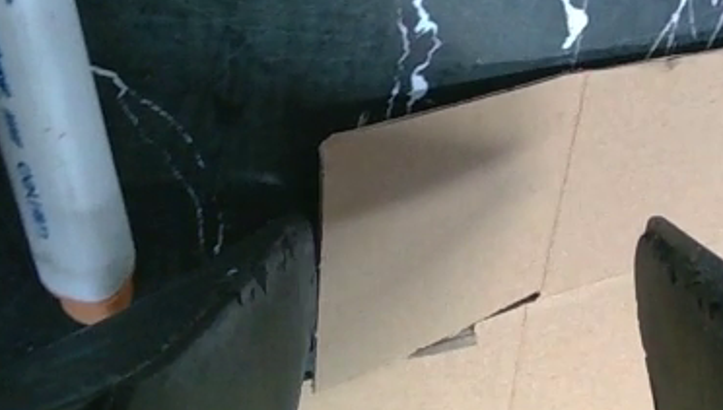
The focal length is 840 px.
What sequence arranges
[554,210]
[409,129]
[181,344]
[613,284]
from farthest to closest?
1. [613,284]
2. [554,210]
3. [409,129]
4. [181,344]

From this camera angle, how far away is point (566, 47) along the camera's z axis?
0.523 ft

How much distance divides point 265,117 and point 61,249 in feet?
0.118

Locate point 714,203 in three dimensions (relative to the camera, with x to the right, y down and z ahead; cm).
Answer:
(9.0, 0.0, 20.6)

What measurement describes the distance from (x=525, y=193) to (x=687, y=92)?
0.045m

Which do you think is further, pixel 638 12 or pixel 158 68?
pixel 638 12

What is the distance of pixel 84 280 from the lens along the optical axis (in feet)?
0.419

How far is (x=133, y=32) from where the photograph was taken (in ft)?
0.402

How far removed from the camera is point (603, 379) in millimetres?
224

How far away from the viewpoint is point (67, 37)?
0.109 m

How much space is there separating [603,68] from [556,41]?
1.5 centimetres

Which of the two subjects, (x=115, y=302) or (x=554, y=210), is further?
(x=554, y=210)

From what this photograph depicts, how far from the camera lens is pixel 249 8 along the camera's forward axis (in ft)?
0.420

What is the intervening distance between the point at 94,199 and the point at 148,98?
17 millimetres

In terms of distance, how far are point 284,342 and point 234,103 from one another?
38 mm

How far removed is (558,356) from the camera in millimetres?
209

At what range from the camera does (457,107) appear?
0.505ft

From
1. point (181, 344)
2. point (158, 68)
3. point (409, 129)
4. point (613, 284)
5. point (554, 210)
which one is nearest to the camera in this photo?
point (181, 344)

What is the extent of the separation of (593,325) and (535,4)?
0.093m

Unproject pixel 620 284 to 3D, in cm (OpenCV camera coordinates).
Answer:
(6.5, 2.0, 20.6)

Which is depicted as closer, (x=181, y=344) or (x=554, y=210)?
(x=181, y=344)

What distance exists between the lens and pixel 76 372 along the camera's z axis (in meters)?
0.081

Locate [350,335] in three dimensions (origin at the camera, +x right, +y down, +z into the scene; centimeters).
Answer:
(-0.1, 2.5, 17.0)
